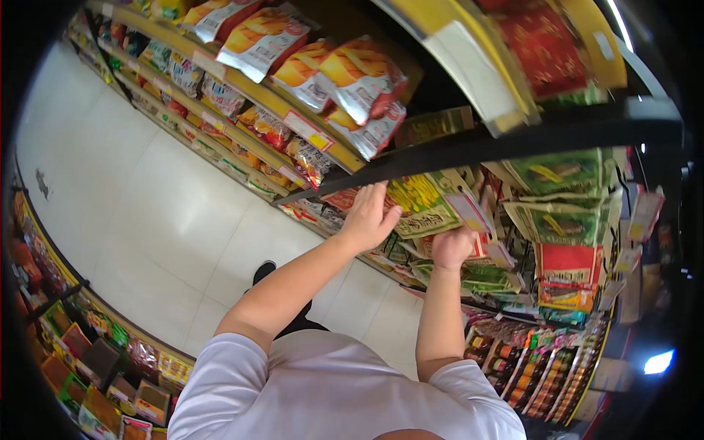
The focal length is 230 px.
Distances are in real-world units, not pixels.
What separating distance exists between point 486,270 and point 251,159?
0.870 m

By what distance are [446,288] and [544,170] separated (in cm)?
27.9

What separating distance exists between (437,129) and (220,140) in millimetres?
726

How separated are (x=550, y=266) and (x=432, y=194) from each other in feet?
1.074

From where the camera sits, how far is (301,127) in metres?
0.348

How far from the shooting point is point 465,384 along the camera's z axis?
25.7 centimetres

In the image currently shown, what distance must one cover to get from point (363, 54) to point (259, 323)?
39.7cm

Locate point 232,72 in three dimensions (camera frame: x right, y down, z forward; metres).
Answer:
(-0.198, -0.240, 0.269)

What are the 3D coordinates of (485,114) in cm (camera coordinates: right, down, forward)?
(11.8, -9.4, 16.1)

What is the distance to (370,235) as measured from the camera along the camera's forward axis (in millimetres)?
390

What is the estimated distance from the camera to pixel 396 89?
273 mm

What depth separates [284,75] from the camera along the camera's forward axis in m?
0.261

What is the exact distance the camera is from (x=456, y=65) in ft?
0.445

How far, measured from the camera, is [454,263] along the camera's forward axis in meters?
0.381

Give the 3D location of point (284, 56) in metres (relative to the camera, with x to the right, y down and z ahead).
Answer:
(-0.100, -0.235, 0.251)

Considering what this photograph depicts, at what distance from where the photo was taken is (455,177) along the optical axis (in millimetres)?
319

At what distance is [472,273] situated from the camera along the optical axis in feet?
2.067

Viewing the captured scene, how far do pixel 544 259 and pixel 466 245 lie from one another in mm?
217
